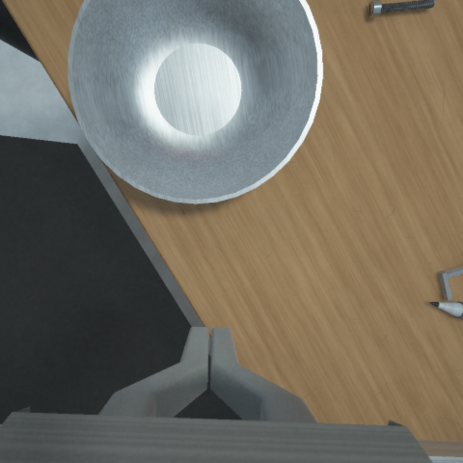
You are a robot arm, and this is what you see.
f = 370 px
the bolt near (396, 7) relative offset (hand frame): 13.4 cm to the right, 18.6 cm up, 15.1 cm forward
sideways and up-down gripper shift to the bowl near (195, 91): 1.4 cm to the left, 12.9 cm up
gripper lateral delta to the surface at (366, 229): 12.8 cm to the right
